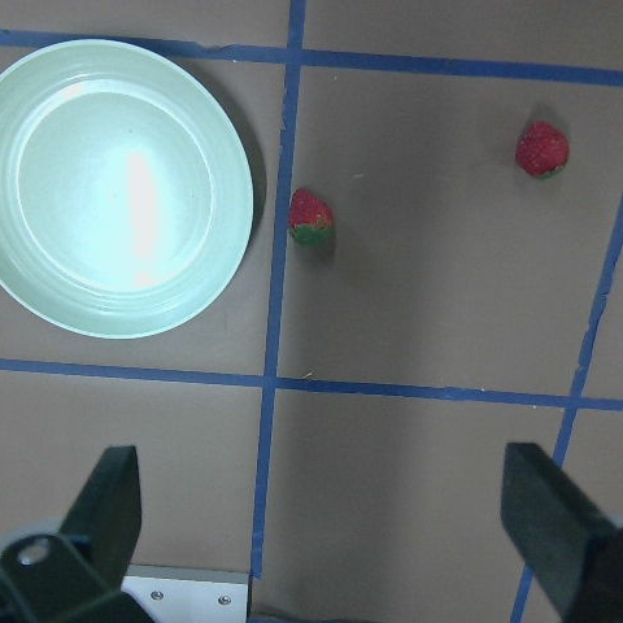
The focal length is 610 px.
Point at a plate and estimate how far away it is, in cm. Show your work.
Position in the image: (105, 178)
Endpoints: (5, 289), (204, 90)
Size in the image = √((204 − 5)² + (289 − 90)²) = 281 px
True size ≈ 19.5 cm
Depth = focal length × true size ÷ size in the image = 610 × 19.5 ÷ 281 = 42.3 cm
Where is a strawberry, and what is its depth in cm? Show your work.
Position in the image: (541, 156)
Endpoints: (521, 136), (564, 166)
Size in the image = √((564 − 521)² + (166 − 136)²) = 52 px
True size ≈ 3.3 cm
Depth = focal length × true size ÷ size in the image = 610 × 3.3 ÷ 52 = 38.7 cm
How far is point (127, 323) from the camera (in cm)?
43.8
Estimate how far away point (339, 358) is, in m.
0.46
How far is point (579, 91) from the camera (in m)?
0.40
